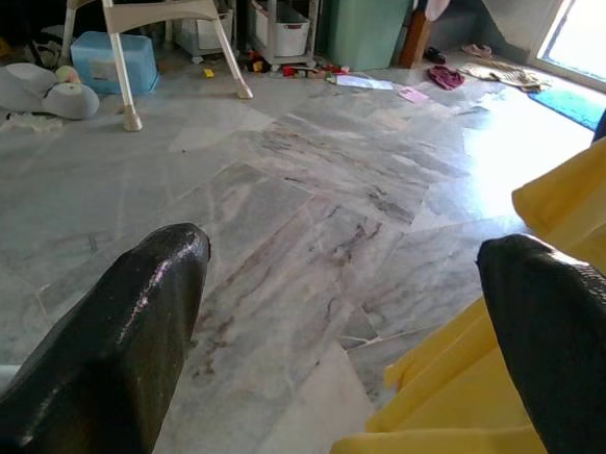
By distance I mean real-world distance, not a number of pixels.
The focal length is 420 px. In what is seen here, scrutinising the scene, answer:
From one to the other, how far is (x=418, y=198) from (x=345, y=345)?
0.659 meters

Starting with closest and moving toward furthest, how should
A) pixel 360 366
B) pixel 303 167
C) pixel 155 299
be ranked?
pixel 155 299
pixel 360 366
pixel 303 167

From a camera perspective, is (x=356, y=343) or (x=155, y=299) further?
(x=356, y=343)

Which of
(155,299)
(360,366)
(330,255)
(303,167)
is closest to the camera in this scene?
(155,299)

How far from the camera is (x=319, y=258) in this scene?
116.5 cm

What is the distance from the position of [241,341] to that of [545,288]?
916 millimetres

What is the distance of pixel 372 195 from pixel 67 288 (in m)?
0.928

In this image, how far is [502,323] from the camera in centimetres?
9.1

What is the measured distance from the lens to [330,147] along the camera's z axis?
1.608m

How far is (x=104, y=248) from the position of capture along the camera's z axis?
1.082m

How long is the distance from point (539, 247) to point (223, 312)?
95.4cm

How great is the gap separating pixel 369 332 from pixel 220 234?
480 millimetres

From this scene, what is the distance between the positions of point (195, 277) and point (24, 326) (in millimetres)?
1003

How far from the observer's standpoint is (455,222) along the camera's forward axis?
4.493 ft

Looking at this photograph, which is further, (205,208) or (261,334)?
(205,208)

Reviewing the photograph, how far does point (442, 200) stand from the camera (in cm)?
144.8

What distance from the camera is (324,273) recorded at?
112.8cm

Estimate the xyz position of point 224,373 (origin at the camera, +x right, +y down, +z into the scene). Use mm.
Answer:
(-164, 306, 883)

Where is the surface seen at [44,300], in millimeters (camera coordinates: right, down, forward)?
(-582, 165, 945)

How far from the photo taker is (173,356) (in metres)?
0.080

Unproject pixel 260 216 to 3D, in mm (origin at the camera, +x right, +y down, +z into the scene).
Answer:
(-126, -32, 1258)

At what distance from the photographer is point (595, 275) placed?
0.242ft

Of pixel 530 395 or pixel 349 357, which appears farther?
pixel 349 357
